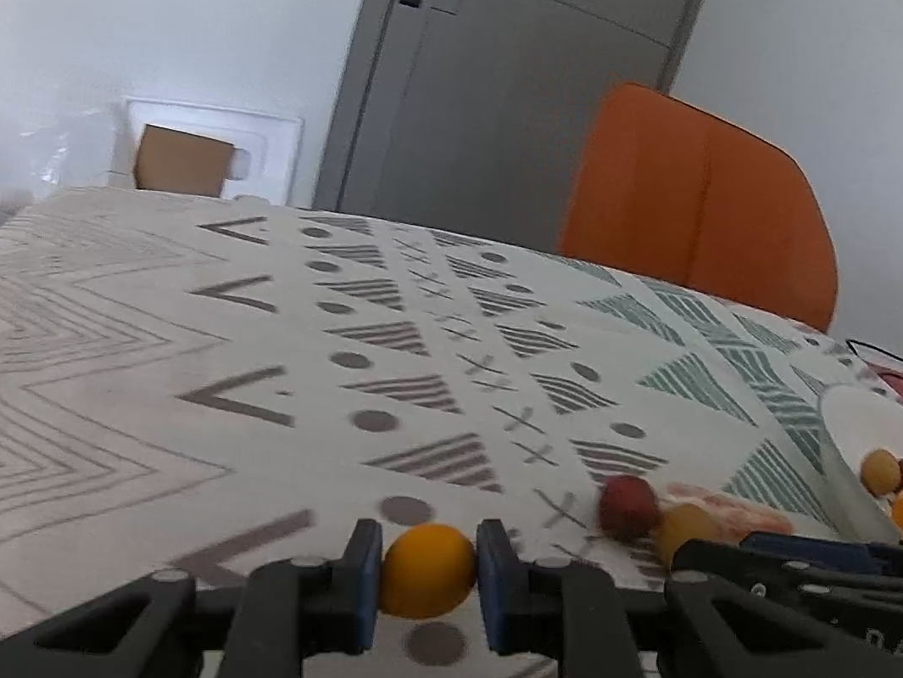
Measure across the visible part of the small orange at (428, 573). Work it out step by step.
Actual span ≈ 2.0 cm
Edges: (428, 523), (428, 618)
Span in pixels = 618 - 523 = 95 px
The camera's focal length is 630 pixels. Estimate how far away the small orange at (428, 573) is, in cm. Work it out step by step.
Depth = focal length · actual span / span in pixels = 630 · 2.0 / 95 = 13.3 cm
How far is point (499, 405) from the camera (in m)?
0.269
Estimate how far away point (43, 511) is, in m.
0.158
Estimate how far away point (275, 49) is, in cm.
132.8
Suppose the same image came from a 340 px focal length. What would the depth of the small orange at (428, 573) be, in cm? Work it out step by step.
Depth = focal length · actual span / span in pixels = 340 · 2.0 / 95 = 7.2 cm
